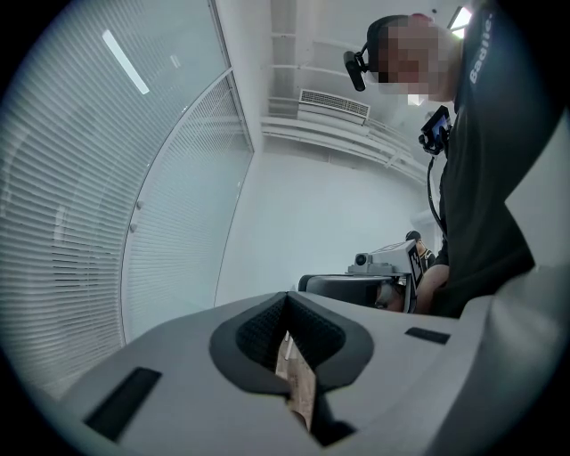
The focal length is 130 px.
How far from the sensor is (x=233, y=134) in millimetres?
1154

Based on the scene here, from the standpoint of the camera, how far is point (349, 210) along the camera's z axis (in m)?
1.832

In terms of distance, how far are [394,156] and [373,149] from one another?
0.352 meters

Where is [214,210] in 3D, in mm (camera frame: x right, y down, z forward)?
(-655, -158, 1171)

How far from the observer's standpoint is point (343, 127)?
1544 millimetres

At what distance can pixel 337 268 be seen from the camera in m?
1.722

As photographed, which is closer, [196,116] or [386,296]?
[386,296]

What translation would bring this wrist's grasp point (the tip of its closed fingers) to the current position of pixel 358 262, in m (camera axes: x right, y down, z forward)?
(0.105, 0.000, 0.076)

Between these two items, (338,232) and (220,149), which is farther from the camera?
(338,232)

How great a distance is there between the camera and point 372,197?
1883mm

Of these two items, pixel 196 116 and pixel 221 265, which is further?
pixel 221 265

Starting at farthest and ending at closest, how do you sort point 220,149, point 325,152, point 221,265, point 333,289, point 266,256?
point 325,152 → point 266,256 → point 221,265 → point 220,149 → point 333,289

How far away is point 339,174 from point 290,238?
124.7cm

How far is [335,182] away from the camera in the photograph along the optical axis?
188.3 cm

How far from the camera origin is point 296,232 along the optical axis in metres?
1.755

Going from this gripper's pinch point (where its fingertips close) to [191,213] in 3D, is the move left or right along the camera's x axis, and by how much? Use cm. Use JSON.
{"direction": "left", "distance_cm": 68.2}

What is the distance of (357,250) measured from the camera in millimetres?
1765

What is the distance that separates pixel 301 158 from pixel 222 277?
78.65 inches

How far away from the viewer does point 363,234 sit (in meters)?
1.798

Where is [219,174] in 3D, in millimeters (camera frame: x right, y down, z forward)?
(-594, -492, 1119)

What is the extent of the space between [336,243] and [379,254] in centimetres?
171.1

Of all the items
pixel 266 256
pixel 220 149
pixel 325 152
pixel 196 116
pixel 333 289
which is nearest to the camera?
pixel 333 289

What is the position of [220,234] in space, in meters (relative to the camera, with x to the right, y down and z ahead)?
(-0.689, 0.078, 1.371)

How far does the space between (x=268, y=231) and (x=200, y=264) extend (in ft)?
2.976

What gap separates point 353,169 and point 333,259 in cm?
145.6

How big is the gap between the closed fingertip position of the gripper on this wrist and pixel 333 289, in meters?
0.036

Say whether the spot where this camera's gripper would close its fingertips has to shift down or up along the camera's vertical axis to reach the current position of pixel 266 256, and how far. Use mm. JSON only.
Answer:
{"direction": "down", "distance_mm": 315}
